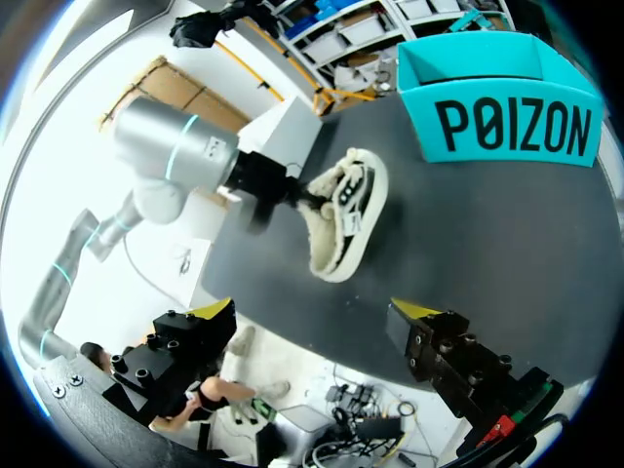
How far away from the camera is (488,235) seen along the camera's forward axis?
21.0cm

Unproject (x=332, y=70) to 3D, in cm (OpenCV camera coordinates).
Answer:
(26.7, -205.1, 205.1)

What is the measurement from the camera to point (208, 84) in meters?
1.297

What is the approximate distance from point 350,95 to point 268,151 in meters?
1.930

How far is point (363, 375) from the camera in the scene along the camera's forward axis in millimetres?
756

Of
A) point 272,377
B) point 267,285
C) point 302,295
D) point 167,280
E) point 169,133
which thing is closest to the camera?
point 169,133

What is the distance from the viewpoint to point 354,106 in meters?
0.572

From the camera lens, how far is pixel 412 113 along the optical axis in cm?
24.7

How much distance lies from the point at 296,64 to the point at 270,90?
66.4 cm

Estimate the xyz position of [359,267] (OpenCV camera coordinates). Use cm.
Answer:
(7.7, 6.0, 33.0)

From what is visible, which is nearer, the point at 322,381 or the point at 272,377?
the point at 322,381

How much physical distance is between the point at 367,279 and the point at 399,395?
0.756 meters

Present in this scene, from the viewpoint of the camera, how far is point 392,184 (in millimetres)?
358

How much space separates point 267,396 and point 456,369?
1.524 m

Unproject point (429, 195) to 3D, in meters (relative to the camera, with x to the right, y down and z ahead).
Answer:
(0.195, -0.059, 0.300)

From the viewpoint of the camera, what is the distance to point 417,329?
7.1cm

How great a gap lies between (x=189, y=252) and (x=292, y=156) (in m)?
1.273

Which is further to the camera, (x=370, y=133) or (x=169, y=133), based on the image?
(x=370, y=133)

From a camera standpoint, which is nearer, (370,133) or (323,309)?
(323,309)

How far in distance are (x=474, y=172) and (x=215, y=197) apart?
1.623 meters

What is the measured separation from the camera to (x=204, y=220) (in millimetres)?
1471

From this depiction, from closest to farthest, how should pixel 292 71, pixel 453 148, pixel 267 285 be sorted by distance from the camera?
pixel 453 148, pixel 267 285, pixel 292 71

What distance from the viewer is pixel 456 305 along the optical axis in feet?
0.678
